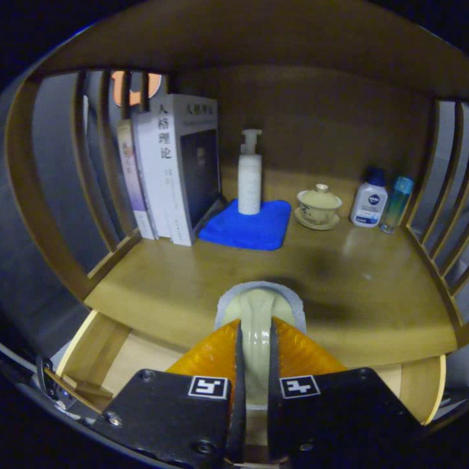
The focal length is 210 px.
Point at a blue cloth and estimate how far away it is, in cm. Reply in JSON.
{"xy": [249, 232], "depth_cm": 33.7}
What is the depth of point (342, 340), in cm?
19.0
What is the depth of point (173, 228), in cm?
31.8
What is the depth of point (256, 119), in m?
0.335
